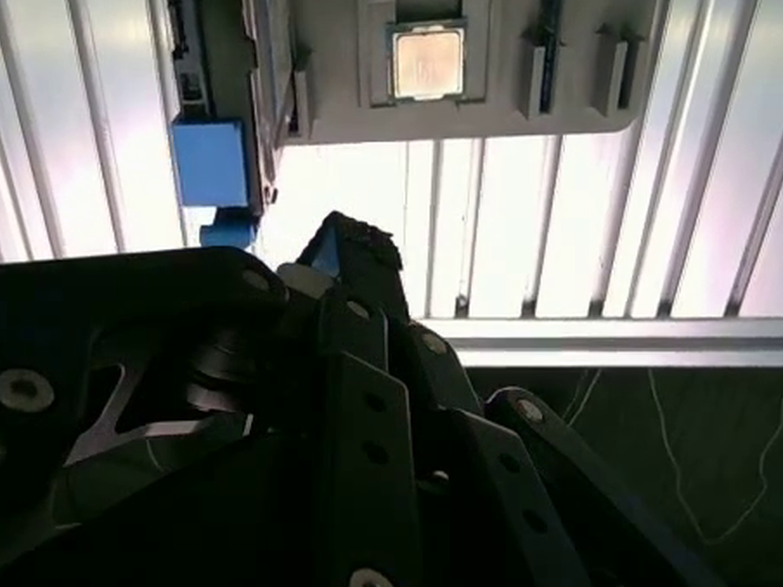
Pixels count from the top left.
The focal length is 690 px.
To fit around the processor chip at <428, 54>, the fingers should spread three centimetres.
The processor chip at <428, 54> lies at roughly thirty-two centimetres from the camera.
